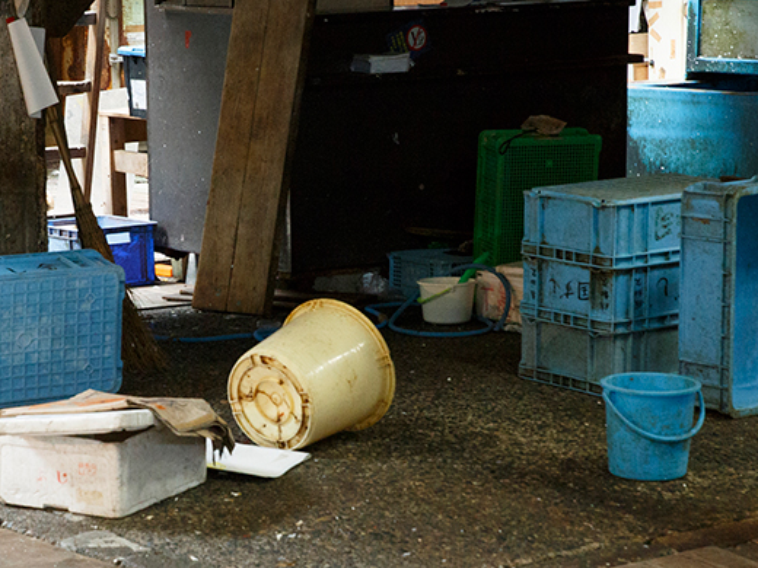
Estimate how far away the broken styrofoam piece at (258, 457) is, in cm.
503.5
